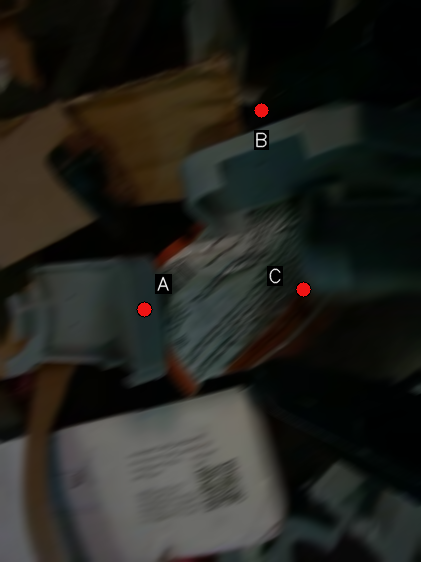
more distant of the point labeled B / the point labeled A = the point labeled A
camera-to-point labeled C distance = 95 mm
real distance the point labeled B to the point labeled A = 62 mm
